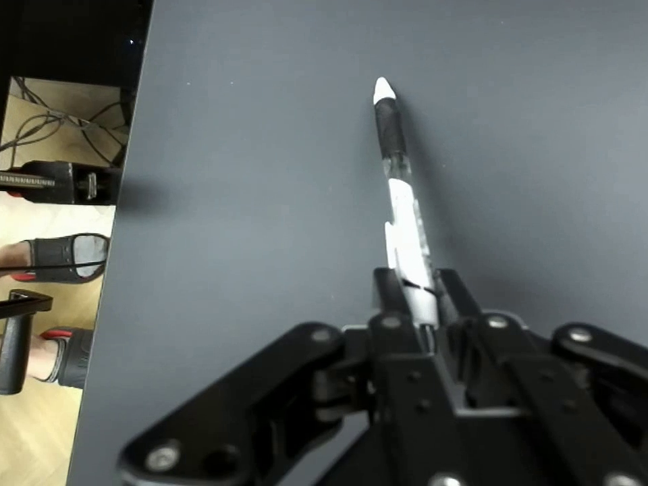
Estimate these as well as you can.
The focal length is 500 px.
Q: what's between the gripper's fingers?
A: a white and black pen
Q: Is the spot at 449,54 or the spot at 190,100 the nearer one? Tell me briefly.
A: Going with the spot at 449,54.
Q: Of the spot at 358,254 and the clamp at pixel 84,183, which lies nearer to the camera? Answer in a sentence.
A: It looks like the spot at 358,254 is nearer.
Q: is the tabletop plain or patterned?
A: plain
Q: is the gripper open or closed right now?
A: it's mostly closed, with its fingers close together.
Q: Estimate the distance from the camera to the spot at 58,126. I need it in centimetres. Round it. Tell me briefly.
A: Approximately 113 centimeters.
Q: camera to the spot at 233,38 distance pls
I need it in centimetres. Round it. Tell me briefly.
A: 26 centimeters.
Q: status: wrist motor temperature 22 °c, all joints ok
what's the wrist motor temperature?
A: the wrist motor is at 22 °c.
